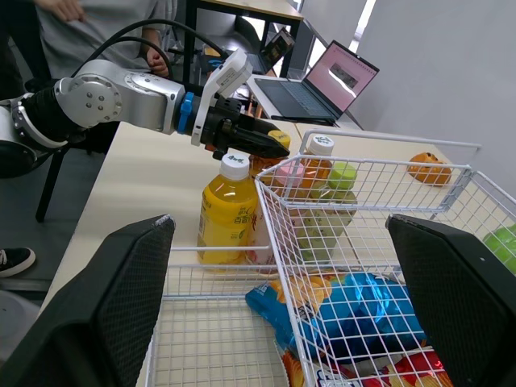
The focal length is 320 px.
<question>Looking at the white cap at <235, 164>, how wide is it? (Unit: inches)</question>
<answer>1.1</answer>
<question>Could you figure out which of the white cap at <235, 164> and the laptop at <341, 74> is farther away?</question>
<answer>laptop</answer>
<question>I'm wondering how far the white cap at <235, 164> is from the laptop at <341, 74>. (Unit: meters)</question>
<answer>0.854</answer>
